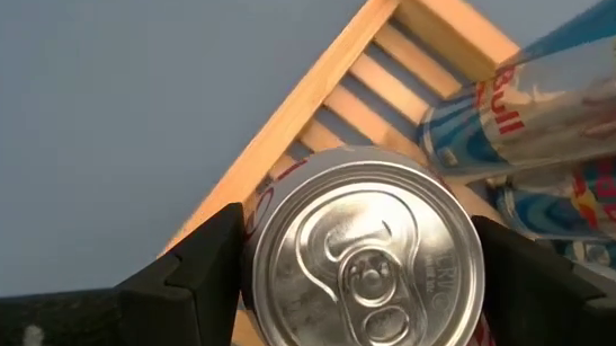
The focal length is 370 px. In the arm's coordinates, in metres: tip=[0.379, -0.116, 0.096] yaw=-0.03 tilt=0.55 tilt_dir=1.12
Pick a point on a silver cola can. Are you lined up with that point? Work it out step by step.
Silver cola can: pixel (364, 282)
Where the gripper would land: (368, 235)
Error right in the picture ≈ -0.003 m
Error up in the picture ≈ -0.013 m
Picture right, in the arm's axes = (cos(yaw), sin(yaw)) = (cos(-0.03), sin(-0.03)) = (1.000, -0.030)
Picture up, in the arm's axes = (-sin(yaw), cos(yaw)) = (0.030, 1.000)
Move = error right × picture right + error up × picture up = -0.003 × (1.000, -0.030) + (-0.013) × (0.030, 1.000) = (-0.003, -0.013) m
Goal = tip + move = (0.379, -0.116) + (-0.003, -0.013) = (0.376, -0.129) m
Length of the move = √((-0.003)² + (-0.013)²) = 0.013 m
Lined up (within 0.02 m)? 0.013 < 0.02, so yes
